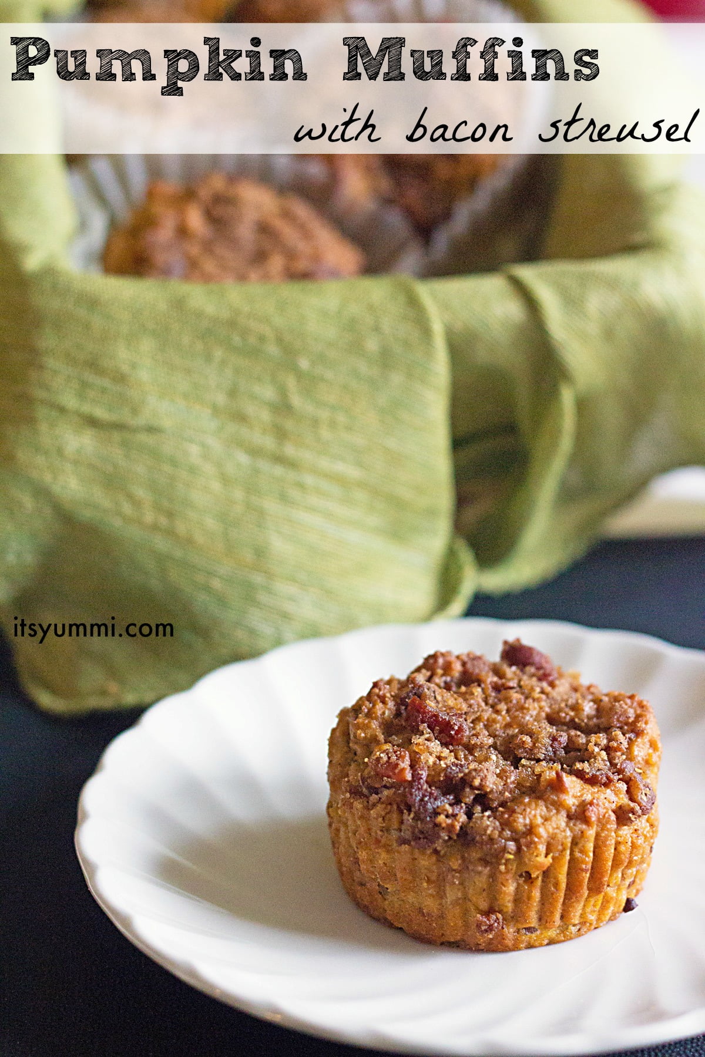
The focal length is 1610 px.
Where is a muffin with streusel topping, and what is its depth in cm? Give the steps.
Location: (493, 801)
Opposite edges: (331, 801), (654, 801)
Size in pixels = 654 - 331 = 323 px
Actual size ~ 7.0 cm
Distance from the camera = focal length * actual size / size in pixels = 1610 * 7.0 / 323 = 34.9 cm
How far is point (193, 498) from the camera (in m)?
0.460
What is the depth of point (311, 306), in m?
0.472
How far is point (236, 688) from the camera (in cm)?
41.9
